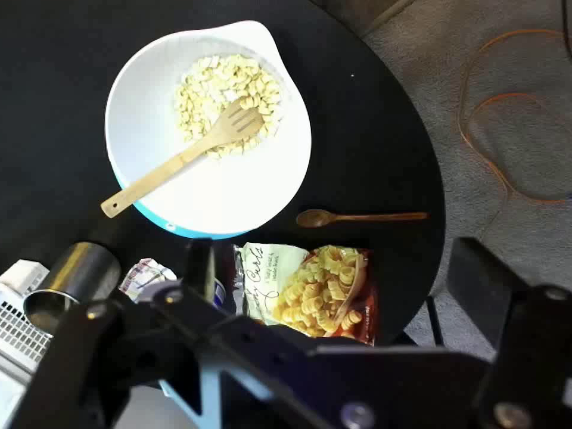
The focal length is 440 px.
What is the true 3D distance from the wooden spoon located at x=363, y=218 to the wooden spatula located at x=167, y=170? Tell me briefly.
It's about 36.9 centimetres.
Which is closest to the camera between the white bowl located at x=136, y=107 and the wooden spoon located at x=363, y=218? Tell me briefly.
the white bowl
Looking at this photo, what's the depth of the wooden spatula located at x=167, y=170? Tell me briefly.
Estimated at 64.8 centimetres.
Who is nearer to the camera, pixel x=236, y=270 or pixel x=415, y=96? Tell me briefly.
Pixel x=236, y=270, by the look of it.
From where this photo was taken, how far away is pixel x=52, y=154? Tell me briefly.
Roughly 79.9 centimetres.
